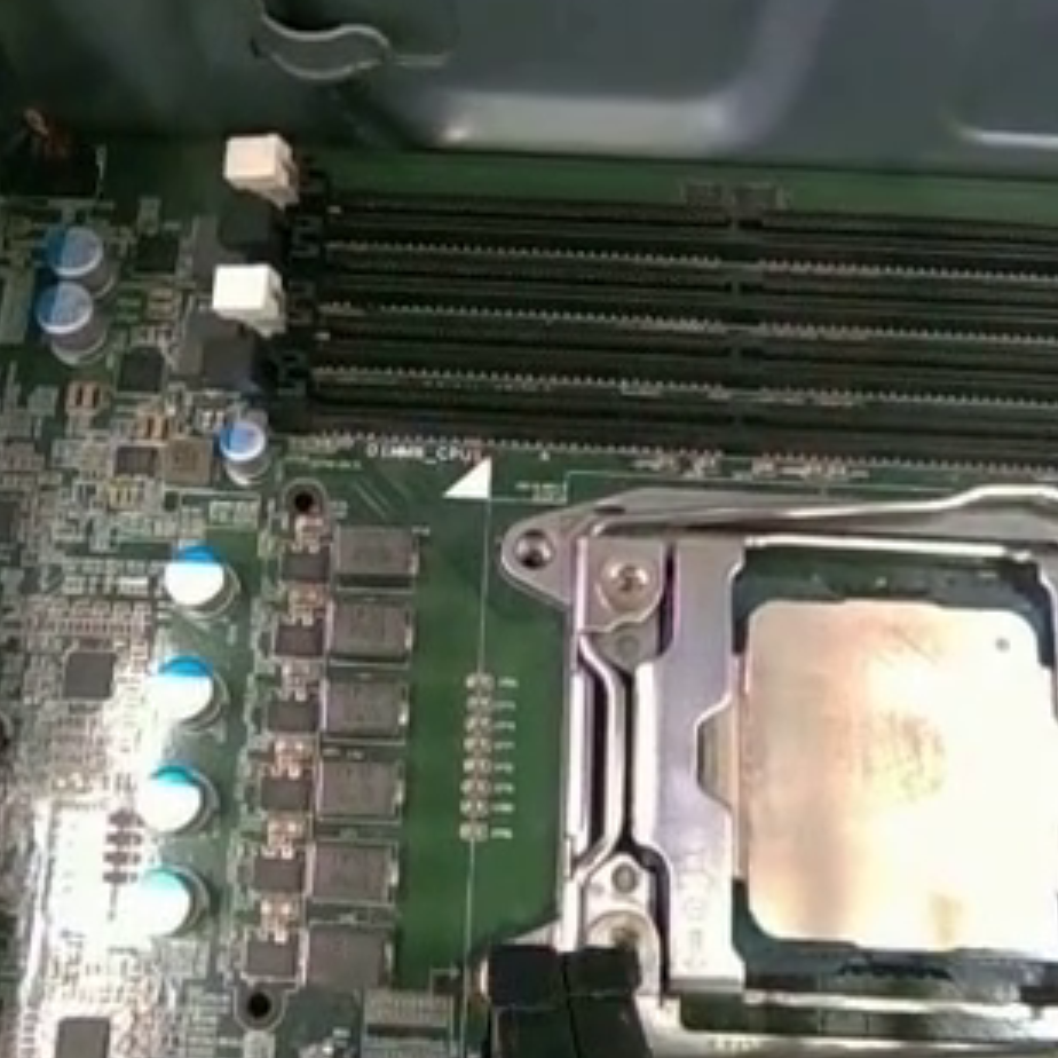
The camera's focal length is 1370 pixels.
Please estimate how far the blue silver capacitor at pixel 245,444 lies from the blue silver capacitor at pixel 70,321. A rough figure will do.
0.03 meters

